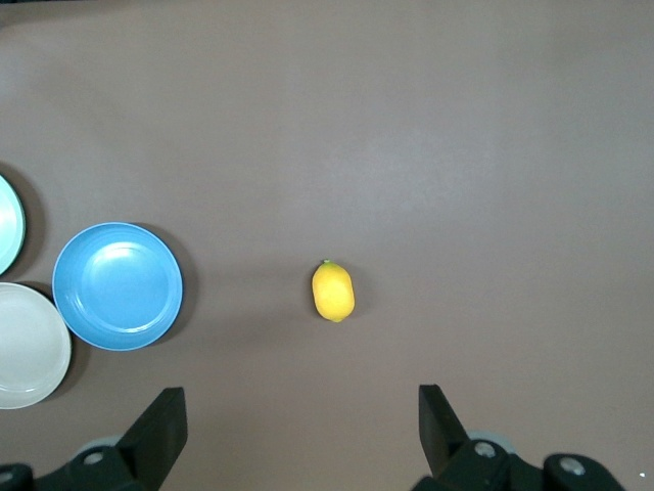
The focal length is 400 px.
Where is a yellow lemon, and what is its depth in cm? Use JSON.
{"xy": [332, 291], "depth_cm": 56.4}
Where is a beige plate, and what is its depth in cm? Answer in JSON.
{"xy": [27, 349], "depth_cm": 62.0}
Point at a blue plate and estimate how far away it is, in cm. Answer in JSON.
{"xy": [119, 287], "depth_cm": 61.4}
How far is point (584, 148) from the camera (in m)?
0.603
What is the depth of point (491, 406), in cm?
63.5
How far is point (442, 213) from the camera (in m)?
0.613
